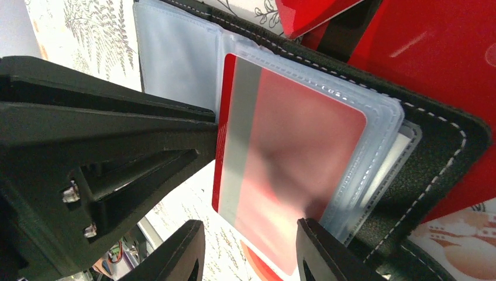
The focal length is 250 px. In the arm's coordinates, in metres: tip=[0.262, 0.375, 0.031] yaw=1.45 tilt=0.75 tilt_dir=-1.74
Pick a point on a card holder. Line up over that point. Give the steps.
Card holder: pixel (451, 144)
Where the gripper would land: (276, 215)
Gap right in the image: about 0.048 m
Gap up in the image: about 0.044 m
Image right, in the arm's axes = (cos(yaw), sin(yaw)) = (cos(1.45), sin(1.45)) = (0.121, 0.993)
Image up, in the arm's axes = (-sin(yaw), cos(yaw)) = (-0.993, 0.121)
Move = gap right * image right + gap up * image up = 0.048 * (0.121, 0.993) + 0.044 * (-0.993, 0.121) = (-0.038, 0.053) m
Goal = tip + move = (0.262, 0.375) + (-0.038, 0.053) = (0.224, 0.428) m
Length of the move = sqrt((-0.038)^2 + 0.053^2) = 0.065 m
Lined up before the move (within 0.02 m)? 0.065 >= 0.02, so no
